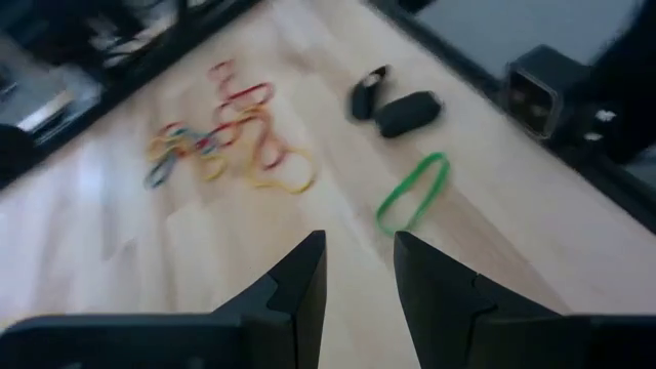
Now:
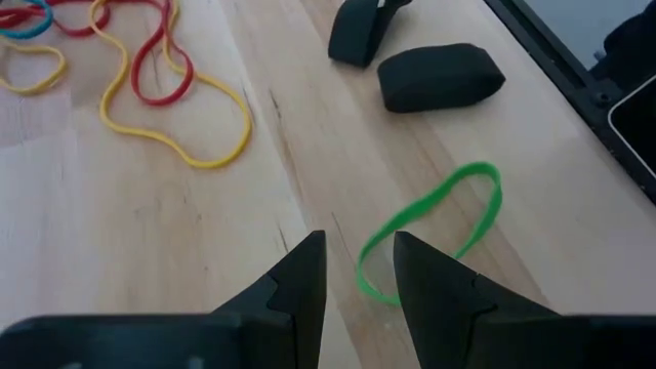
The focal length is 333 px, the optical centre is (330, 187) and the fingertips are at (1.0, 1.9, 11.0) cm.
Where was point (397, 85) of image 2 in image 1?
[385, 124]
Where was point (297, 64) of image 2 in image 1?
[334, 127]
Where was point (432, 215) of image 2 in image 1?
[414, 187]
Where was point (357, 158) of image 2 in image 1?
[371, 167]
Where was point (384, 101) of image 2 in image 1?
[382, 134]
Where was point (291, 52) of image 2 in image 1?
[330, 122]
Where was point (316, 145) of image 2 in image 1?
[349, 166]
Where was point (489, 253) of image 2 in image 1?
[452, 202]
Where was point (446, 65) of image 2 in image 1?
[407, 106]
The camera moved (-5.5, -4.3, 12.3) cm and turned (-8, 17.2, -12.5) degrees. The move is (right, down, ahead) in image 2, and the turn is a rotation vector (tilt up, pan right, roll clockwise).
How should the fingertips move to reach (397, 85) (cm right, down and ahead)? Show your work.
Same point in image 1: (385, 124)
Lens distortion: small
Corrected for the turn = (385, 124) rotated by (8, -17.2, 12.5) degrees = (303, 78)
Shift in x = 303 − 397 = -94 px
Pixels from centre = 303 − 330 = -27 px
Depth = (focal length × move right − pixels from centre × move ahead) / shift = (333 × (-5.5) − (-27) × 12.3) / (-94) = (-1831.5 − (-332.1)) / (-94) = -1499.4 / (-94) = 16.0 cm
Right of the camera = (x − centre x) × depth / focal length = (397 − 330) × 16.0 / 333 = 3.2 cm
Down from the camera = (y − centre y) × depth / focal length = (85 − 187) × 16.0 / 333 = -4.9 cm
From the fingertips = (right, down, depth) − fingertips = (3.2, -4.9, 16.0) − (1.0, 1.9, 11.0) = (2.2, -6.8, 5.0) cm
Between the fingers? no
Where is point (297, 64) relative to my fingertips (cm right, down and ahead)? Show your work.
Same point in image 1: (334, 127)
Lens distortion: small
Corrected for the turn = (334, 127) rotated by (8, -17.2, 12.5) degrees = (250, 65)
Shift in x = 250 − 297 = -47 px
Pixels from centre = 250 − 330 = -80 px
Depth = (focal length × move right − pixels from centre × move ahead) / shift = (333 × (-5.5) − (-80) × 12.3) / (-47) = (-1831.5 − (-984)) / (-47) = -847.5 / (-47) = 18.0 cm
Right of the camera = (x − centre x) × depth / focal length = (297 − 330) × 18.0 / 333 = -1.8 cm
Down from the camera = (y − centre y) × depth / focal length = (64 − 187) × 18.0 / 333 = -6.6 cm
From the fingertips = (right, down, depth) − fingertips = (-1.8, -6.6, 18.0) − (1.0, 1.9, 11.0) = (-2.8, -8.5, 7.0) cm
Between the fingers? no
